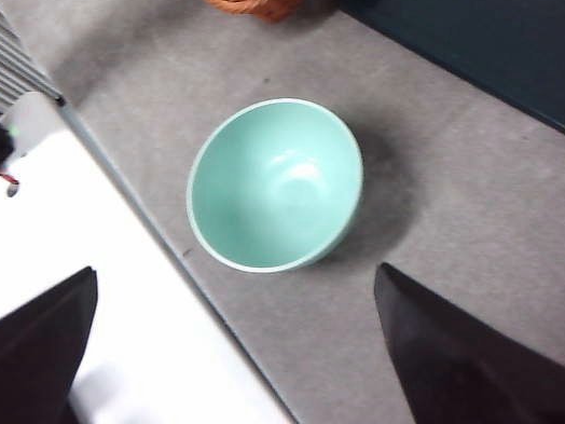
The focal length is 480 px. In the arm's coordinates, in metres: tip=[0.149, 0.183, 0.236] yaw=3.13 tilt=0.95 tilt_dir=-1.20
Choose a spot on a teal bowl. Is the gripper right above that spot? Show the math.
Teal bowl: pixel (274, 189)
Where the gripper would land: (398, 364)
Error right in the picture ≈ -0.071 m
Error up in the picture ≈ 0.124 m
Picture right, in the arm's axes = (cos(yaw), sin(yaw)) = (cos(3.13), sin(3.13)) = (-1.000, 0.012)
Picture up, in the arm's axes = (-sin(yaw), cos(yaw)) = (-0.012, -1.000)
Move = error right · picture right + error up · picture up = -0.071 · (-1.000, 0.012) + 0.124 · (-0.012, -1.000) = (0.070, -0.125) m
Target = tip + move = (0.149, 0.183) + (0.070, -0.125) = (0.219, 0.058) m
Distance to move = √(0.070² + (-0.125)²) = 0.143 m
Lined up (within 0.02 m)? 0.143 ≥ 0.02, so no
